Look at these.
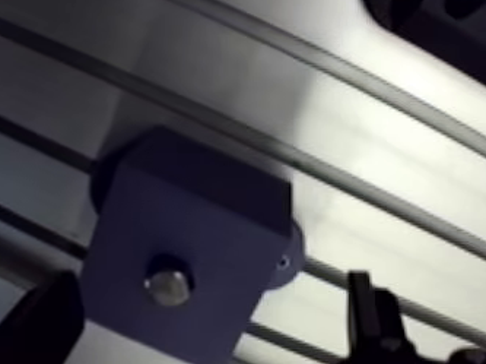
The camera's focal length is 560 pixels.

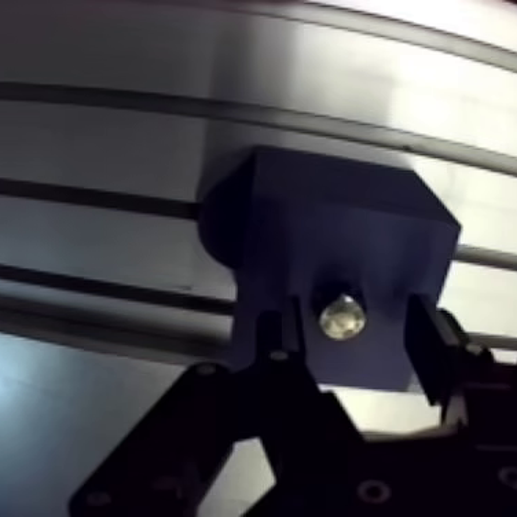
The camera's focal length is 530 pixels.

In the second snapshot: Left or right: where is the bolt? right
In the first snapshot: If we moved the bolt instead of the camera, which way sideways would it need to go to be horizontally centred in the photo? right
